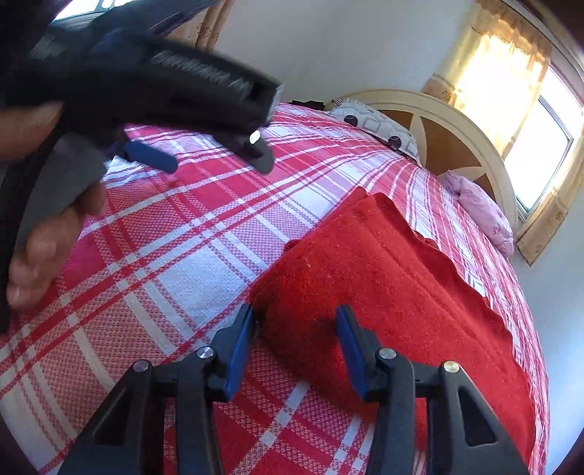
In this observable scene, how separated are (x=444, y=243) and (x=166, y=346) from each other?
1.492ft

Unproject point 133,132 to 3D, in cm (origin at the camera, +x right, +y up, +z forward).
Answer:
(-21.2, 15.8, 20.7)

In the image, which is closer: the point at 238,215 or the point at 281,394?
the point at 281,394

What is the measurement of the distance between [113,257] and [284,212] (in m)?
0.151

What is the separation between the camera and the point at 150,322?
0.308ft

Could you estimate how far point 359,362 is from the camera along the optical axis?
7.2 centimetres

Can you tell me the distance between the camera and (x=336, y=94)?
4.747 ft

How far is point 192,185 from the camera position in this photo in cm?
18.2

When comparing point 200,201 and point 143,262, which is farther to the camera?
point 200,201

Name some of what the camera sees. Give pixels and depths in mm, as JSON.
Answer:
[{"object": "folded red garment", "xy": [394, 292], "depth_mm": 149}, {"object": "plaid bedspread", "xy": [175, 263], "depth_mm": 125}]

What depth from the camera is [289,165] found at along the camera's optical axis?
0.293m

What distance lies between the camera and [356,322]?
0.310 ft

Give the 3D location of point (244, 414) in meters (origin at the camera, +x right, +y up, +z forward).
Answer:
(-0.023, -0.074, 0.082)

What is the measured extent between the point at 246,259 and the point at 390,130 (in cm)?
126.4

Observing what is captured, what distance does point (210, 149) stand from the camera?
0.241 meters

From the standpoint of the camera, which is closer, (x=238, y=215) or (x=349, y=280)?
(x=349, y=280)

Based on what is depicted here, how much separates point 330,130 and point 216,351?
0.706 meters

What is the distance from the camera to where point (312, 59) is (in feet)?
4.547
